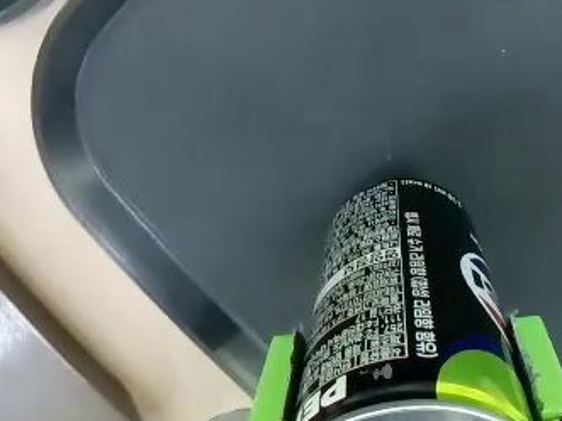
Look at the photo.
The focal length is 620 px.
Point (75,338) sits 0.284 meters from the camera.
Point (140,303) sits 0.266 meters from the camera.
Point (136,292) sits 0.264 meters from the camera.
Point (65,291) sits 0.273 meters from the camera.
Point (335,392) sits 0.111 meters from the camera.
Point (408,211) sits 0.177 meters from the camera.
